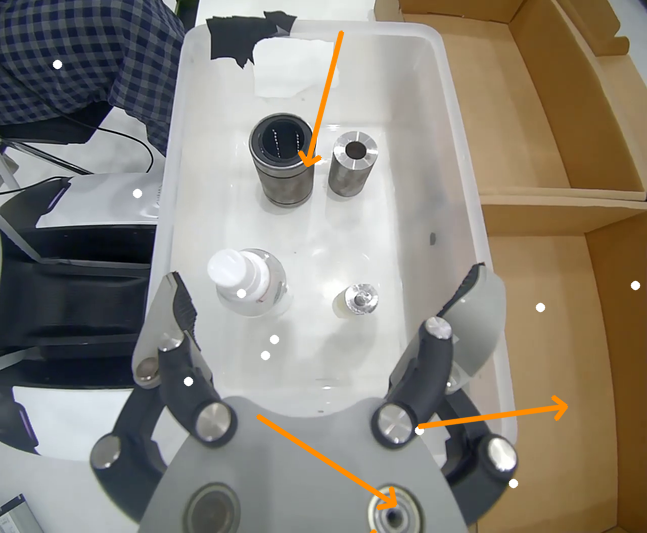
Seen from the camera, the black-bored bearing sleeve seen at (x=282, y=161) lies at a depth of 0.180 m.
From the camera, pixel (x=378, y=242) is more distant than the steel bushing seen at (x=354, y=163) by 0.041 m.
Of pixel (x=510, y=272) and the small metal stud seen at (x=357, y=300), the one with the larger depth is pixel (x=510, y=272).
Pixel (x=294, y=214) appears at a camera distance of 0.246 m.
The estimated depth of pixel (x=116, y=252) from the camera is 0.561 m.
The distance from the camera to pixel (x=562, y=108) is 0.257 m.
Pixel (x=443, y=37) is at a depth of 0.301 m.
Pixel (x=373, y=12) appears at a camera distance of 0.312 m.
